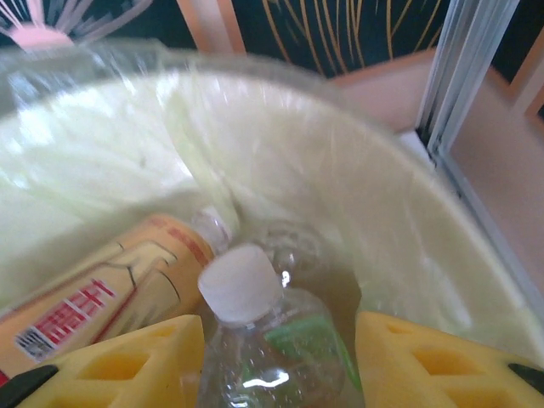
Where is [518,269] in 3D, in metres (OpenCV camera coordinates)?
(0.270, 0.067, 0.363)

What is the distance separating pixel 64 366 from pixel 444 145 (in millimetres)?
501

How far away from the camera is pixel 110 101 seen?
0.153 meters

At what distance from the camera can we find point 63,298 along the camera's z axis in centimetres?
14.2

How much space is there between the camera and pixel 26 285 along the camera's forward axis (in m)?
0.190

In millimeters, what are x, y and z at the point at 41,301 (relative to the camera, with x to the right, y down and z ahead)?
(-97, 40, 140)

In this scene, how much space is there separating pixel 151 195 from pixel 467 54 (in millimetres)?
350

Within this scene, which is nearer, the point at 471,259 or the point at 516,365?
the point at 516,365

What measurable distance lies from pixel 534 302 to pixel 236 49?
403 millimetres

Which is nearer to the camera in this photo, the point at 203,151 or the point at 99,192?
the point at 203,151

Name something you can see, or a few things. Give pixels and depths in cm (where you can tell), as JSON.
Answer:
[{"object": "orange-labelled bottle", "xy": [110, 306], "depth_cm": 14.5}, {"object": "white-capped bottle", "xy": [242, 285]}]

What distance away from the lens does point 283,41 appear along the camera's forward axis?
325 mm

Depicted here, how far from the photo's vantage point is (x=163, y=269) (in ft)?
0.540

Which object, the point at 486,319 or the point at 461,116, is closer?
the point at 486,319

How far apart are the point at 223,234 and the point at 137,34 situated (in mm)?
207

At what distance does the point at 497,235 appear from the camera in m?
0.381

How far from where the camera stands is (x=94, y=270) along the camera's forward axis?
0.153m

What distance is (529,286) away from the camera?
1.178 feet
